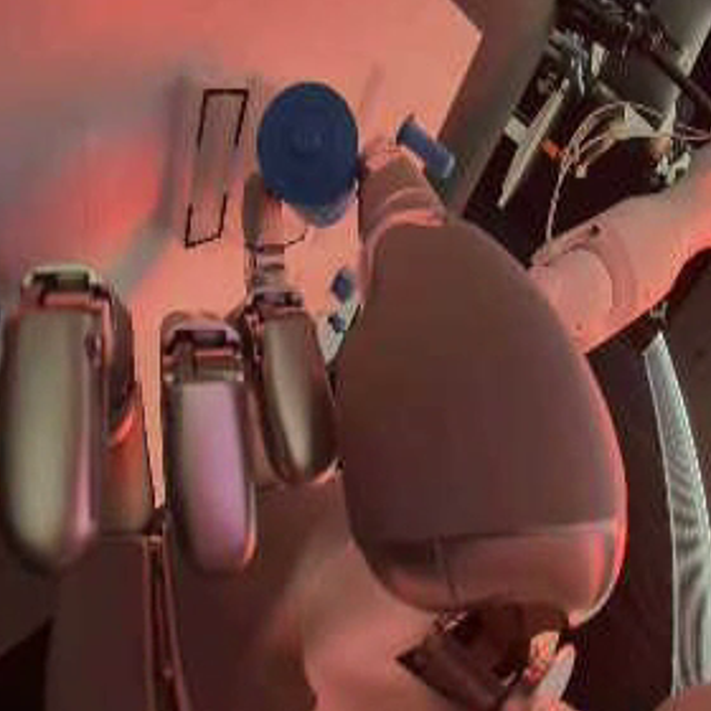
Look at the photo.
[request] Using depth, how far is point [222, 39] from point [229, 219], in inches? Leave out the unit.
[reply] 2.4
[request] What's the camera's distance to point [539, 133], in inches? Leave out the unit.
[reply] 49.8
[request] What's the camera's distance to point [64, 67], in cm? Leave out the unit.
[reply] 5.5
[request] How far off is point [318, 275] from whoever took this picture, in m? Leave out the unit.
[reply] 0.266
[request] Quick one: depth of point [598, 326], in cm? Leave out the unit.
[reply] 31.6
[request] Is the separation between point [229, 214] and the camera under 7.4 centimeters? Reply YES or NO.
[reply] NO.
